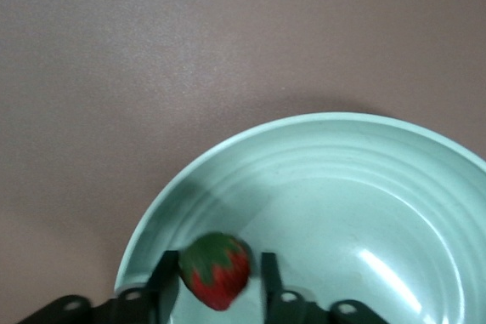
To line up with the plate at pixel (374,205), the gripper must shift right.
